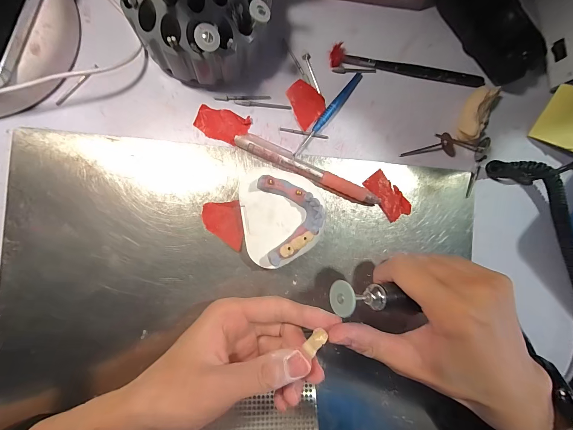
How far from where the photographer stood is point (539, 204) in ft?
0.902

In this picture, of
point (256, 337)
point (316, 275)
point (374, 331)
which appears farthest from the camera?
point (316, 275)

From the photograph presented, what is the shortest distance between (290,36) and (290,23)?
1.2cm

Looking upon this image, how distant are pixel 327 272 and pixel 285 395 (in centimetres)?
10.0

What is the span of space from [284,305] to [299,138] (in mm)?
141

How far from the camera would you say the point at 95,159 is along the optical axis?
0.717 feet

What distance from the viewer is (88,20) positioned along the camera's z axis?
0.224 metres

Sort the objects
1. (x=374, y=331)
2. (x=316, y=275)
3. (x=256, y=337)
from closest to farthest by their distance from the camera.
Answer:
(x=374, y=331) < (x=256, y=337) < (x=316, y=275)

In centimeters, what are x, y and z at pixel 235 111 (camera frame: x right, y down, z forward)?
(-4.3, -8.9, 23.4)

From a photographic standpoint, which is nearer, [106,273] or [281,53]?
[106,273]

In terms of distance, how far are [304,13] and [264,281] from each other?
242 mm

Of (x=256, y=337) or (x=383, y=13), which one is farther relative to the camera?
(x=383, y=13)

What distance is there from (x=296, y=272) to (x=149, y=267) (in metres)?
0.121

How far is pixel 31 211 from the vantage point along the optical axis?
0.695 feet

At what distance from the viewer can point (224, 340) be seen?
18.0 centimetres

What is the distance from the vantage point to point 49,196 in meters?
0.213

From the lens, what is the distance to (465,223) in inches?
10.27

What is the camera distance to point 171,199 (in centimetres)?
22.6

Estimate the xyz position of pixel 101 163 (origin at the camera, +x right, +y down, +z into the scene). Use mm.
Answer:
(-148, -41, 219)

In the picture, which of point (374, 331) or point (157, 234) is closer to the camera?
point (374, 331)

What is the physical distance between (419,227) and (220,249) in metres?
0.181

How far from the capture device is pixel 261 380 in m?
0.158

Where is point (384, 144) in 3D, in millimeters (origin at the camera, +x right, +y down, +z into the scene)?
(91, -65, 253)
